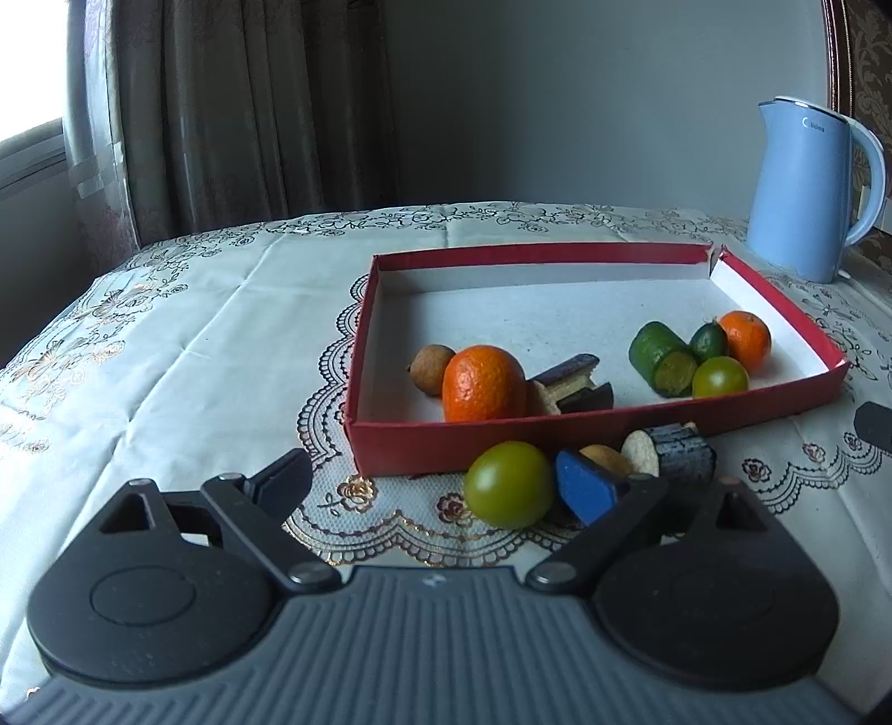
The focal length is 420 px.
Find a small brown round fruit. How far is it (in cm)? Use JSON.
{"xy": [432, 361], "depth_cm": 21.3}
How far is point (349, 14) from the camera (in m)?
0.855
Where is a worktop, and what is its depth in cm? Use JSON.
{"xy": [184, 357], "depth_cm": 26.6}
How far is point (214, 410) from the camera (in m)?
0.219
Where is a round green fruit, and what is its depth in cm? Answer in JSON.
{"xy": [509, 492], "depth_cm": 14.0}
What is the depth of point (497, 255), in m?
0.317
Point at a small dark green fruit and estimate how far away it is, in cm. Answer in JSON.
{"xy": [708, 342], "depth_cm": 20.1}
